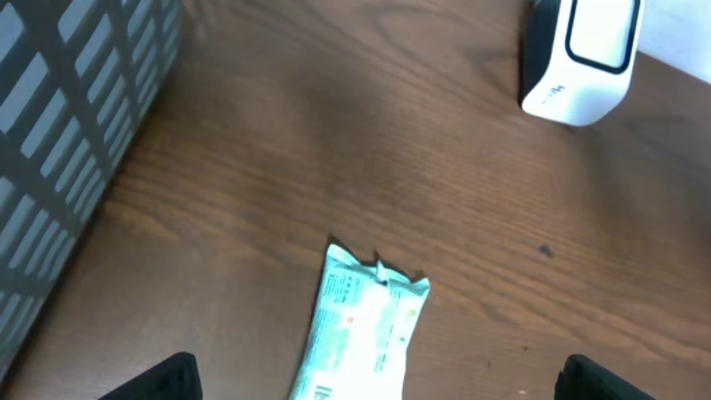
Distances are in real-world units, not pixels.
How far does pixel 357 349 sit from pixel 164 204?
0.17m

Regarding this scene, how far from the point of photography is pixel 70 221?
241 mm

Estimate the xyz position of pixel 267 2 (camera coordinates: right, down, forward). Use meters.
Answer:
(-0.076, -0.172, 0.402)

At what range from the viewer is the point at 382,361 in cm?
30.7

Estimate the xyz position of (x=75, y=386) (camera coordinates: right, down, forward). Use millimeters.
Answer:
(-175, 117, 282)

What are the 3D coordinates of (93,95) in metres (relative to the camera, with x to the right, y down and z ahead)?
(-0.111, -0.045, 0.198)

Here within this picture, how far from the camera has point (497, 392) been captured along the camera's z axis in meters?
0.35

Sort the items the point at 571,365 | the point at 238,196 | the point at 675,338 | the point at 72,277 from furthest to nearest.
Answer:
the point at 675,338 > the point at 238,196 > the point at 72,277 > the point at 571,365

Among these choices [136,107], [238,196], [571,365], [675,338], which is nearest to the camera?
[571,365]

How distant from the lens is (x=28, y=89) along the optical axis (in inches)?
5.78

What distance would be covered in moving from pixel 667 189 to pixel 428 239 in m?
0.30

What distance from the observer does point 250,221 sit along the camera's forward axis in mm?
342

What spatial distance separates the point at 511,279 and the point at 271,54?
0.28 meters

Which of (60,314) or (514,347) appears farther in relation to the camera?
(514,347)

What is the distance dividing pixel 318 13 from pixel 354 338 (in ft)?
0.93

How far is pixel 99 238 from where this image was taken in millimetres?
311

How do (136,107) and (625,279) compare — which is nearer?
(136,107)

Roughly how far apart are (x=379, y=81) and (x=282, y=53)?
8.8cm

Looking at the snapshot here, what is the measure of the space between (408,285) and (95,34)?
0.25 m

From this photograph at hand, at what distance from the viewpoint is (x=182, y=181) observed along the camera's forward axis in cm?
33.7

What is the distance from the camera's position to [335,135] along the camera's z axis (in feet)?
1.25

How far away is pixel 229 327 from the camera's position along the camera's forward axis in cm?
31.6

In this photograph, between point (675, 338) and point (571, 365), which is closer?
point (571, 365)
